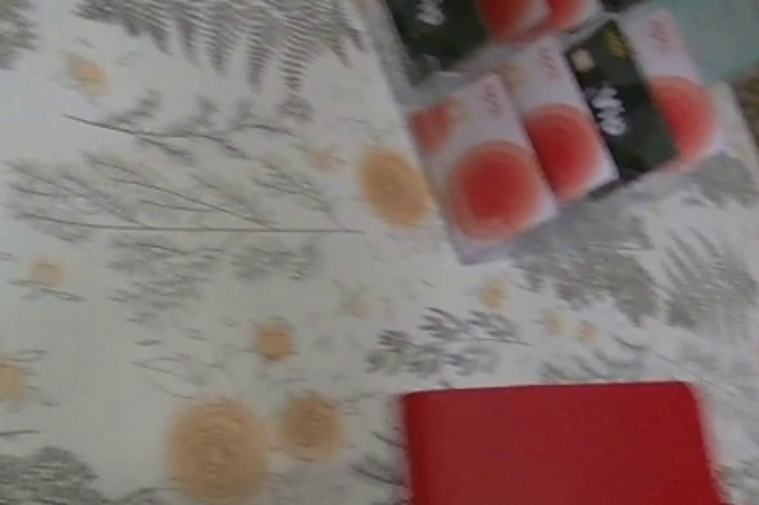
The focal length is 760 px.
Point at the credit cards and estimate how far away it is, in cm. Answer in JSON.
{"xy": [543, 59], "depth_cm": 40.6}
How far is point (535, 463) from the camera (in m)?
0.143
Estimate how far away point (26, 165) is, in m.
0.277
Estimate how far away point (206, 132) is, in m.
0.333
